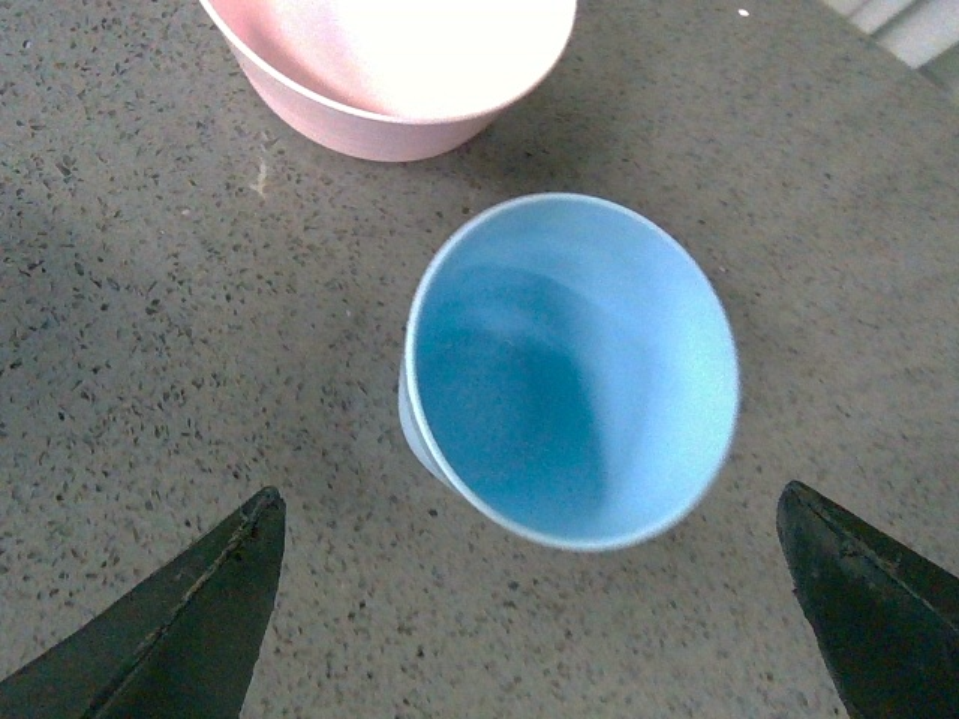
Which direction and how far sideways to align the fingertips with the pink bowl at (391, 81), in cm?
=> 4.0 cm to the left.
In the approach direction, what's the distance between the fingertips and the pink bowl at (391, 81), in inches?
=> Roughly 6.3 in.
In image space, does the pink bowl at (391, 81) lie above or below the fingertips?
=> Above.
